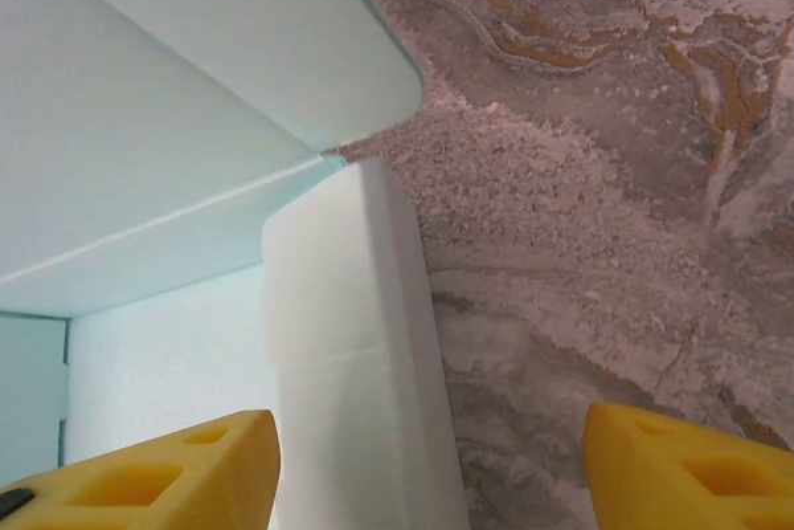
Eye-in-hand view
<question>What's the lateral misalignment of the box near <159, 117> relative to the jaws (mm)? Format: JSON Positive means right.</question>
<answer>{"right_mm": -45}</answer>
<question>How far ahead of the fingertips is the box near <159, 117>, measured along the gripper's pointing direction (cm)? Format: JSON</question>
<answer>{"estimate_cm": 1.7}</answer>
